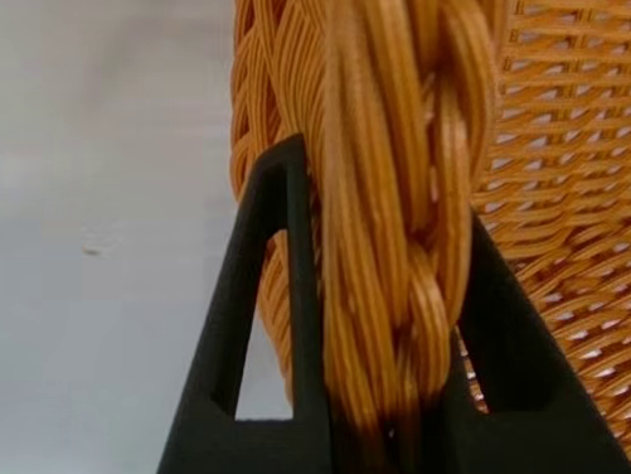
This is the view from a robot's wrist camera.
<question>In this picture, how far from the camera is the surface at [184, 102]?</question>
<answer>Its depth is about 19.6 centimeters.</answer>
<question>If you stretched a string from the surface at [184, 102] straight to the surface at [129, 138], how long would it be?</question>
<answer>Estimated: 1.6 centimeters.</answer>
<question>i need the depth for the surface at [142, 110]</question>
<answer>About 19.1 centimeters from the camera.</answer>
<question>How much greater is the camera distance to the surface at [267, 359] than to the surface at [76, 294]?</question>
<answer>Just about 3.8 centimeters.</answer>
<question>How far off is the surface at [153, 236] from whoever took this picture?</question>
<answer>The surface at [153, 236] sits about 20.5 centimeters away.</answer>
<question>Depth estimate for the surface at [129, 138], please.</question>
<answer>Roughly 19.2 centimeters from the viewpoint.</answer>
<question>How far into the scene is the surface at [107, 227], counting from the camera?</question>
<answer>The surface at [107, 227] sits about 19.7 centimeters away.</answer>
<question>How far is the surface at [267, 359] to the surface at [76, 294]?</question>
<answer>My estimate is 6.3 centimeters.</answer>
